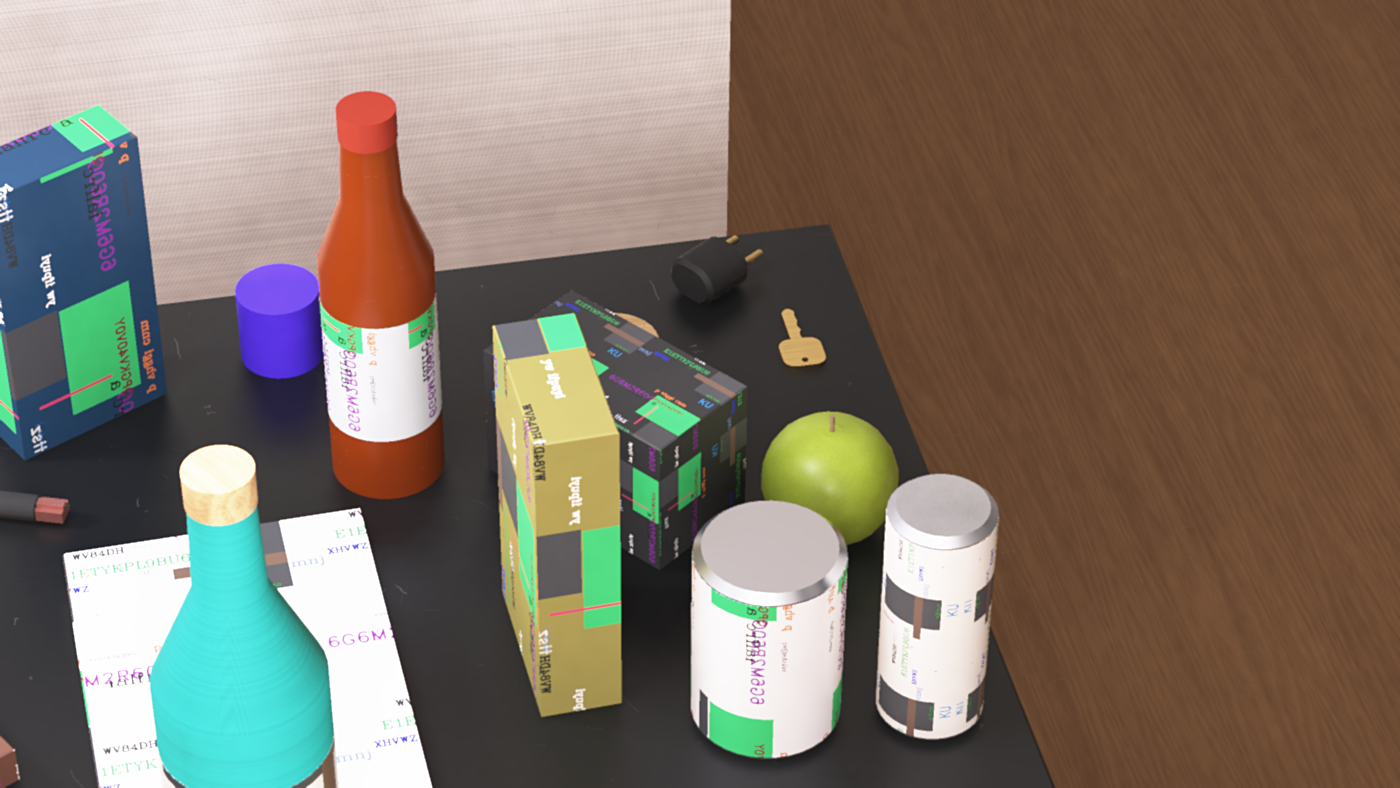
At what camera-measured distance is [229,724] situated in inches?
56.30

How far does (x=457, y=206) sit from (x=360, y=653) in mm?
693

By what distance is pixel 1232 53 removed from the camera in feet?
11.970

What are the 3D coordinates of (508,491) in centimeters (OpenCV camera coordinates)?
(-9.4, 4.8, 169.6)

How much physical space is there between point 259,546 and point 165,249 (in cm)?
94.9

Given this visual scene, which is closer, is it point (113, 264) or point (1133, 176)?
point (113, 264)

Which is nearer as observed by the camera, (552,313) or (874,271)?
(552,313)

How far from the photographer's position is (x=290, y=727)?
4.724 ft

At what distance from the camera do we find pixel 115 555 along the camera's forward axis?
1766 millimetres

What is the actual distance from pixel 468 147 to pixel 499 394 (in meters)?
0.675

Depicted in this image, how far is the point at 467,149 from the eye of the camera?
2327 millimetres

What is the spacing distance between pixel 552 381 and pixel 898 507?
17.4 centimetres

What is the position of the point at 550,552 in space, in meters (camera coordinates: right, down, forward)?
(-0.071, 0.075, 1.637)

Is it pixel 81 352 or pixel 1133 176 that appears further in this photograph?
pixel 1133 176

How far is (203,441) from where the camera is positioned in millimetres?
1866

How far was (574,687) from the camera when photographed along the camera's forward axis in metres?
1.697

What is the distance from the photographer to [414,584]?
177.9cm

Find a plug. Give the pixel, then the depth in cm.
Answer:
[32, 507], 180.6 cm
